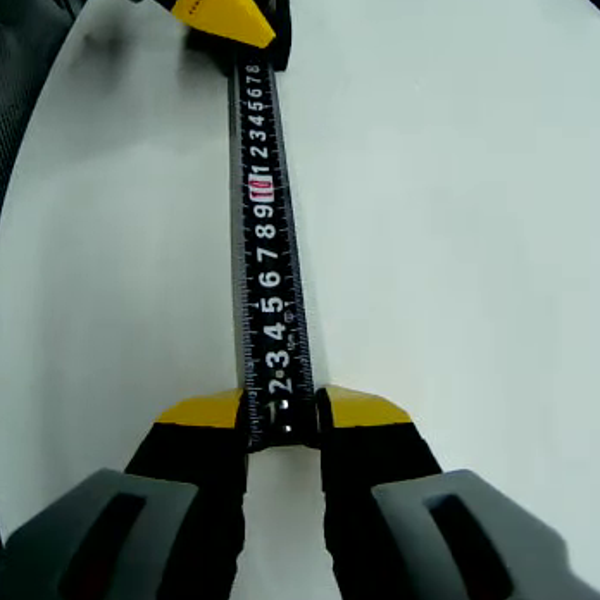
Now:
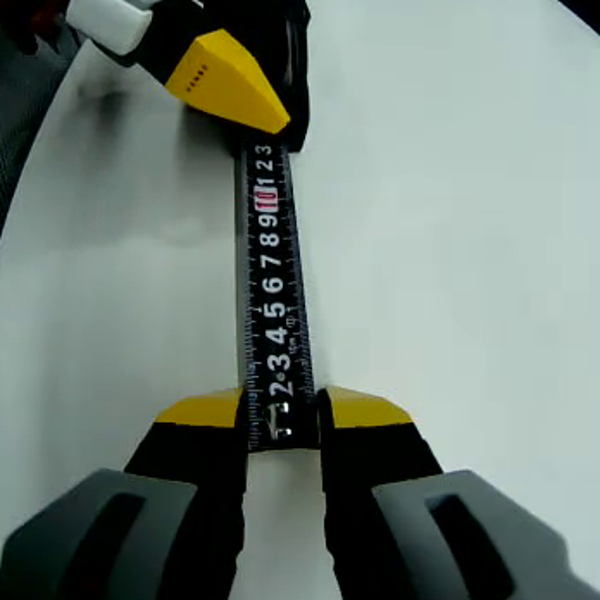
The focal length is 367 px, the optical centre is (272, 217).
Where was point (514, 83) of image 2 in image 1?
[491, 26]
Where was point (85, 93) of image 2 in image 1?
[92, 39]
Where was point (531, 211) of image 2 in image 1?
[507, 129]
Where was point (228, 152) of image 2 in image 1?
[222, 73]
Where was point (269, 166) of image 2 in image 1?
[263, 85]
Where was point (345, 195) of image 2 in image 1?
[332, 111]
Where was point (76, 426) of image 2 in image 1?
[83, 328]
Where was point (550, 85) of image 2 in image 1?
[527, 30]
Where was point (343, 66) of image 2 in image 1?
[329, 9]
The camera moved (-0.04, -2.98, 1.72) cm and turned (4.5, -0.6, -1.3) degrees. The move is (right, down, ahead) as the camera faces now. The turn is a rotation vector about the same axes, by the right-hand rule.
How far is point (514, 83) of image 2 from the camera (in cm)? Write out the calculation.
Same point in image 1: (491, 26)
Lens distortion: too large to triangulate
Depth by eye ≈ 21.3 cm
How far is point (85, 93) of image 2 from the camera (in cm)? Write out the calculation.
Same point in image 1: (92, 39)
Lens distortion: too large to triangulate
Depth by eye ≈ 22.8 cm
